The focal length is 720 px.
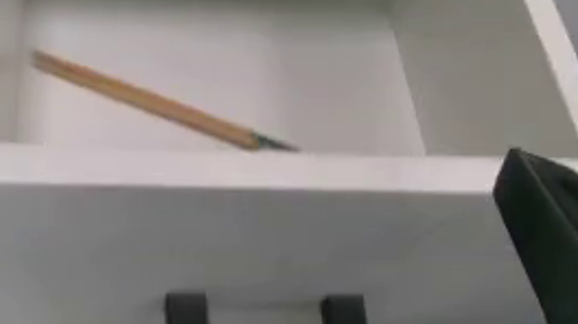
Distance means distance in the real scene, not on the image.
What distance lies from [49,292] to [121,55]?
22.9 cm

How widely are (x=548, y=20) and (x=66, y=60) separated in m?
0.309

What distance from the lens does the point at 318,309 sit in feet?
1.314

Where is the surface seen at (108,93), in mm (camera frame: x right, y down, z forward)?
(-128, -49, 492)

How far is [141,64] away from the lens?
1.697 ft

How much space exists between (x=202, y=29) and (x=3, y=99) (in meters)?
0.198

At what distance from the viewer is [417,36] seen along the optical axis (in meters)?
0.562

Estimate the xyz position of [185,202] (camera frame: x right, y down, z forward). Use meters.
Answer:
(-0.042, 0.016, 0.280)

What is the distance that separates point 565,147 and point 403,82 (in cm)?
19.0

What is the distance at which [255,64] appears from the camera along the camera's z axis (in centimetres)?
54.5

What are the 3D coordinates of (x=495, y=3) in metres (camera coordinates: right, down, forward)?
(0.126, -0.098, 0.471)

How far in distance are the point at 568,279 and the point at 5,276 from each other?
0.271 metres

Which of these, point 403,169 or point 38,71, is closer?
point 403,169

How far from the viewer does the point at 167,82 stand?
1.693 feet

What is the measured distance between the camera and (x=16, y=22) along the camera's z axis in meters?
0.454

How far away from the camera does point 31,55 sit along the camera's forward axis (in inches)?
19.32

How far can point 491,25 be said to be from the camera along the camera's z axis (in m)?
0.474

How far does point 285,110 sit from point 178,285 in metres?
0.214

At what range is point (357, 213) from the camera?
0.310 metres

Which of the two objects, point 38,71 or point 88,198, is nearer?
point 88,198
